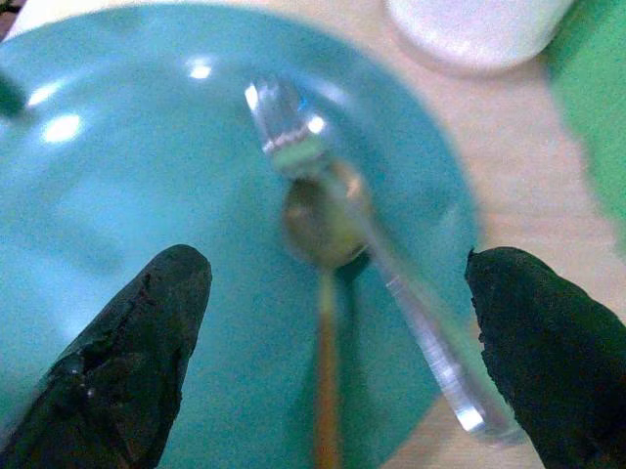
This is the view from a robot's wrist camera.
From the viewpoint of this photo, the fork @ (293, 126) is 0.179 m away.
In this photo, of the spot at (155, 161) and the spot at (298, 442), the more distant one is the spot at (155, 161).
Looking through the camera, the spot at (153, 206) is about 0.162 m away.
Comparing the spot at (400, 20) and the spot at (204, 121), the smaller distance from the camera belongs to the spot at (204, 121).
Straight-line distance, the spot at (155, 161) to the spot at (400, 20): 0.166 m.
